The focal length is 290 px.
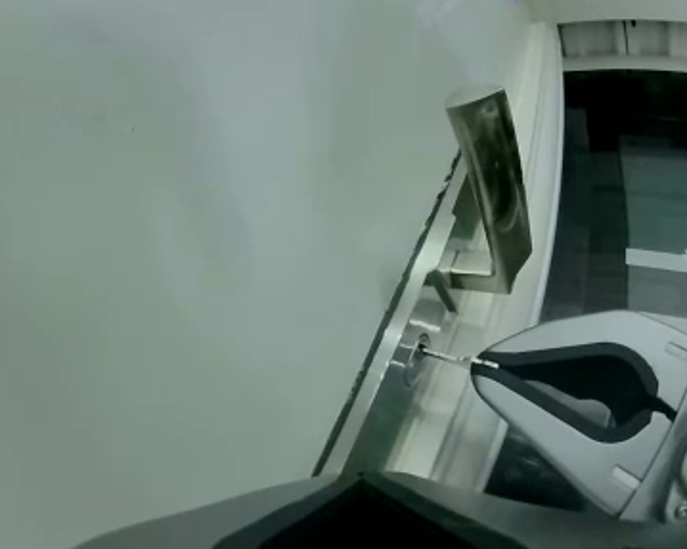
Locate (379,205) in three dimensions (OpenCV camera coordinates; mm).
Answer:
(21, -40, 167)

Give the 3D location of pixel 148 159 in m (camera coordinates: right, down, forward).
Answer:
(-0.061, -0.038, 0.082)

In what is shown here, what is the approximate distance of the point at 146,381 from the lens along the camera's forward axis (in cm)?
8.2

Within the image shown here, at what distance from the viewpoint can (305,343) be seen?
0.433ft

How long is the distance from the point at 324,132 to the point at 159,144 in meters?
0.074

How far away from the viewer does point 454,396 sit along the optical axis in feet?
0.673

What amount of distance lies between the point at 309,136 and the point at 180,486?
0.157 m

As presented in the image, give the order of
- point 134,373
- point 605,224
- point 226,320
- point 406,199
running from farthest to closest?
1. point 605,224
2. point 406,199
3. point 226,320
4. point 134,373

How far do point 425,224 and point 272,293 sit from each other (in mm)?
132

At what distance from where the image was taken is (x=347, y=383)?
154 millimetres

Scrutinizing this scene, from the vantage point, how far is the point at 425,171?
20.3cm

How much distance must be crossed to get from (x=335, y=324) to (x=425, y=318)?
74mm

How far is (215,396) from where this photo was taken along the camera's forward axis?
10.0cm

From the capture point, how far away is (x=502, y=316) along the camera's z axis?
24.9 cm

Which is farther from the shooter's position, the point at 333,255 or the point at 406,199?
the point at 406,199

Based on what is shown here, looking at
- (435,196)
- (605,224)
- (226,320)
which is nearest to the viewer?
(226,320)

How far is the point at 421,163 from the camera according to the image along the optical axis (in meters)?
0.199

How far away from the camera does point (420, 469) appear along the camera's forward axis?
0.180m

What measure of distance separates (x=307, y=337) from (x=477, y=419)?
0.624 ft

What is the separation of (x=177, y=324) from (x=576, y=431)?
172 millimetres

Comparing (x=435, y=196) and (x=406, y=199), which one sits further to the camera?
(x=435, y=196)

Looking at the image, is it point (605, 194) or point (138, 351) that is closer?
point (138, 351)

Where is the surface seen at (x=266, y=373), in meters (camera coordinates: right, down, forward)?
(-0.034, 0.042, 0.117)
